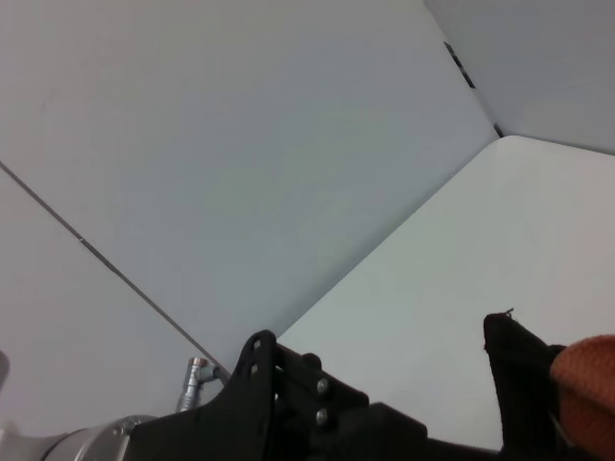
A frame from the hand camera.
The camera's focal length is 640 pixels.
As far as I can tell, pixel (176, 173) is 0.620 meters from the camera.
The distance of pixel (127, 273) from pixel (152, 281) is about 0.025 meters.
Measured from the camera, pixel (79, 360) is 0.642 meters away.
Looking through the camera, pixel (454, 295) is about 0.559 meters away.
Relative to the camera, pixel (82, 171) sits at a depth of 0.590 meters.
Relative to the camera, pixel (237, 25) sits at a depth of 0.596 meters.
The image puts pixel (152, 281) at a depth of 0.643 meters.
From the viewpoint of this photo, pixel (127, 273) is 0.633 meters away.
